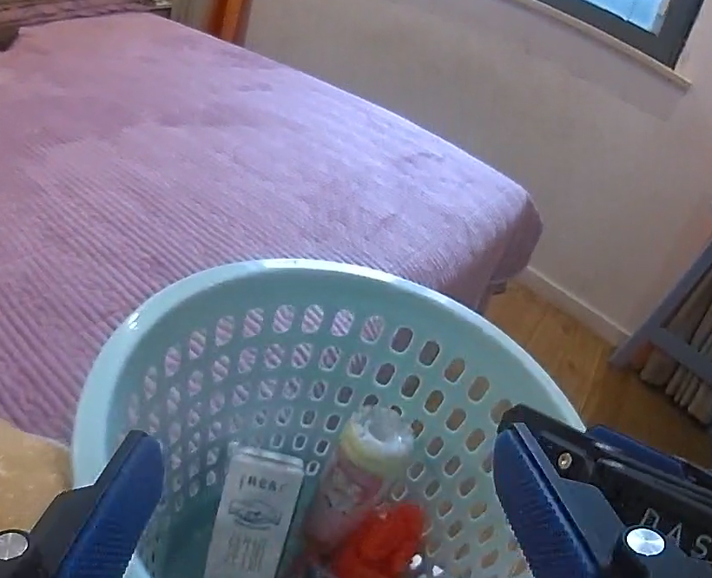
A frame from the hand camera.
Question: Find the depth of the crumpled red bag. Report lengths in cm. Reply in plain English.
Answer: The crumpled red bag is at a depth of 35.7 centimetres.

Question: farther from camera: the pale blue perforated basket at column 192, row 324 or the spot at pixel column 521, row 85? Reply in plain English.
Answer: As for the pale blue perforated basket at column 192, row 324 and the spot at pixel column 521, row 85, the farther away is the spot at pixel column 521, row 85.

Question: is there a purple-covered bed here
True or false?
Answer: True

